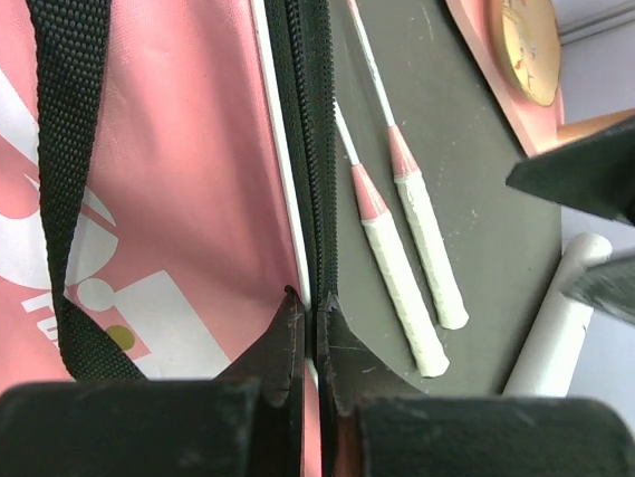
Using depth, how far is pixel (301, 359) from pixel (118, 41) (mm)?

101 mm

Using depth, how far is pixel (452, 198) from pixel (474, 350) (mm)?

176 mm

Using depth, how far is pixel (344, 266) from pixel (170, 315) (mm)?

205 mm

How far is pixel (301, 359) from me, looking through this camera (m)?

0.09 m

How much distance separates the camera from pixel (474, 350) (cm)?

50 cm

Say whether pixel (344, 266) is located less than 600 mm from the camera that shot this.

Yes

